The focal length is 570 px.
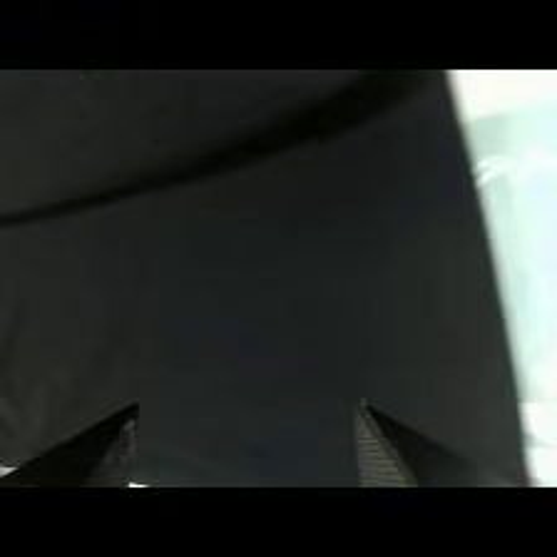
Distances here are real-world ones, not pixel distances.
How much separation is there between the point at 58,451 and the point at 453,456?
4.09 inches

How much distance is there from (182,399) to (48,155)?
0.153 m

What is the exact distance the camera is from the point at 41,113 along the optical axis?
29.8 cm

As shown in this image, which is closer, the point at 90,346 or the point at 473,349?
the point at 473,349

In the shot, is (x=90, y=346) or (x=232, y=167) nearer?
(x=232, y=167)

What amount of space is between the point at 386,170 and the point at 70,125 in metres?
0.166

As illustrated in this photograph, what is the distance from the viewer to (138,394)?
349mm

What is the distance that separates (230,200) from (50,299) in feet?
0.522

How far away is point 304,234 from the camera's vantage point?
24.3 centimetres

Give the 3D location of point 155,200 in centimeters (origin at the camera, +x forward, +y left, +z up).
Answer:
(28.0, 4.3, 5.4)

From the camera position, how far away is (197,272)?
11.17 inches

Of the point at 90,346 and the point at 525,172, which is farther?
the point at 90,346

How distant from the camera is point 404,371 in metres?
0.243

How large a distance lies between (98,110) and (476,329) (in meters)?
0.200

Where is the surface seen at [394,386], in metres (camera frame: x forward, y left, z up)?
(0.248, -0.066, -0.034)

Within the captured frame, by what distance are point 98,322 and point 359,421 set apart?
0.658 feet

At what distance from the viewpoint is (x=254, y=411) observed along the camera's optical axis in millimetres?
301

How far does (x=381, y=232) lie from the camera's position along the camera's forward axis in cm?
22.4

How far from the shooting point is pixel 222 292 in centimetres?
28.0

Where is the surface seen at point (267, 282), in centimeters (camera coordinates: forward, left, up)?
(26.3, -1.2, 1.3)

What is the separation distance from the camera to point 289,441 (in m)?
0.296
